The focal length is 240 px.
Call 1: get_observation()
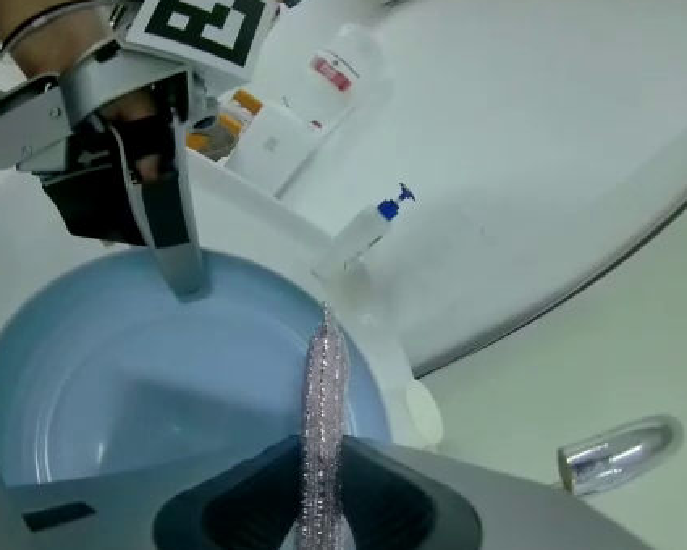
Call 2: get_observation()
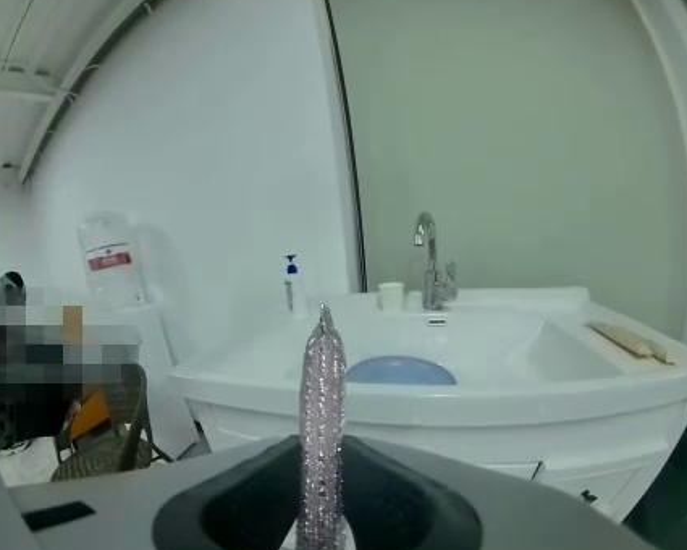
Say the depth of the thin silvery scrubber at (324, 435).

Looks like 0.085 meters.

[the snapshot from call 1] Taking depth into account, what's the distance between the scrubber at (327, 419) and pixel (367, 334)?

About 0.294 meters apart.

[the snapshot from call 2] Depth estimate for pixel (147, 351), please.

It's about 0.918 meters away.

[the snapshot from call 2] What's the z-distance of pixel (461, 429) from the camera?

Its depth is about 0.268 meters.

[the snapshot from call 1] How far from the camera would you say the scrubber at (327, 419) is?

Looks like 0.090 meters.

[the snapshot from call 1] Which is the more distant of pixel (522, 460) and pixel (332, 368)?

Pixel (522, 460) is the more distant one.

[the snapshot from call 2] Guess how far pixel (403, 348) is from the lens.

The camera is 0.636 meters from pixel (403, 348).

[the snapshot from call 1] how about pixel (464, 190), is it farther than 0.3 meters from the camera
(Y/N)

Y

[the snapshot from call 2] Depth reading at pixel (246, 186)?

Its depth is about 0.825 meters.

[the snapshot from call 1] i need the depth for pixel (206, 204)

0.319 meters.

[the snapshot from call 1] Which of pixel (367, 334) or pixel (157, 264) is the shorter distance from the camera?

Pixel (157, 264) is closer.

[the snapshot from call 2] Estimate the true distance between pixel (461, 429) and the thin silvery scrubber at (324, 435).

0.283 meters or so.

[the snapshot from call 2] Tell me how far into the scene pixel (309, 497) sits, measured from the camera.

About 0.080 meters from the camera.

